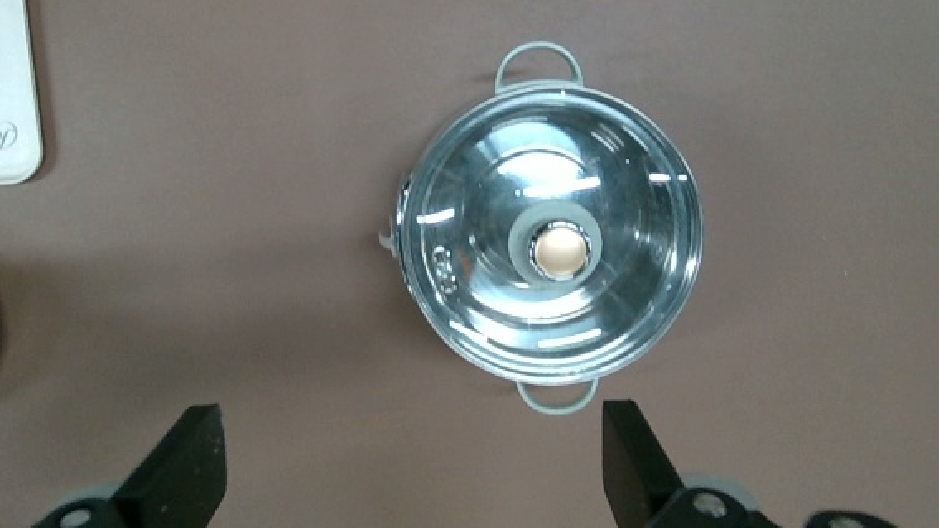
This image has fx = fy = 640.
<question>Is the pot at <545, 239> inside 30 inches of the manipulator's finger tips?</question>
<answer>Yes.</answer>
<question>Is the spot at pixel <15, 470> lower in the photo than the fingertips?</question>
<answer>Yes.</answer>
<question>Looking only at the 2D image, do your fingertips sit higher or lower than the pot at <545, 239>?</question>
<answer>Lower.</answer>
